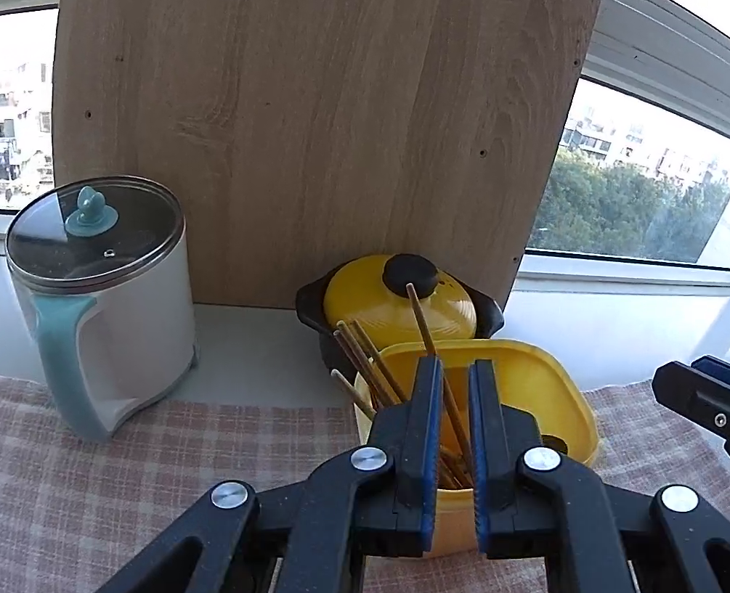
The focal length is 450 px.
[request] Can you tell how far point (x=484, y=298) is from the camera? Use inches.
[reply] 18.1 in
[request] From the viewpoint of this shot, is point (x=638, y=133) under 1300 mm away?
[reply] yep
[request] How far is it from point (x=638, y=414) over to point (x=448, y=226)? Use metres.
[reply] 0.318 m
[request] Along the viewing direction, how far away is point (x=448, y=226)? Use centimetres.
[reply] 48.4 cm
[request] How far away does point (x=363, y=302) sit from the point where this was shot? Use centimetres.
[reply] 39.7 cm
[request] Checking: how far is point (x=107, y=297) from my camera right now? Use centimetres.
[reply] 28.3 cm
